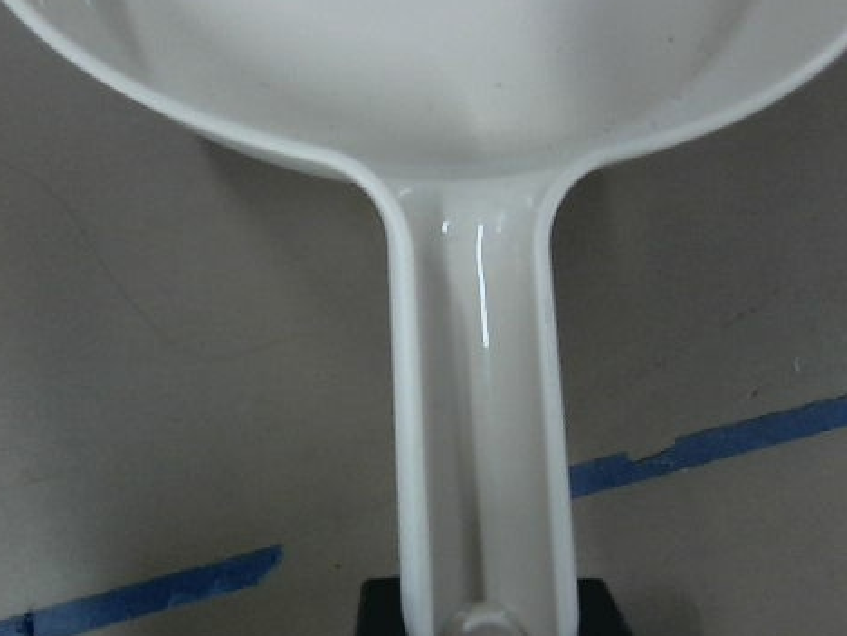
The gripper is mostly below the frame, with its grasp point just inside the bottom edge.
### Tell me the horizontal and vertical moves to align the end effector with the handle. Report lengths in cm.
left by 0.1, up by 2.8

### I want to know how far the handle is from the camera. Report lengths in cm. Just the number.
15.0

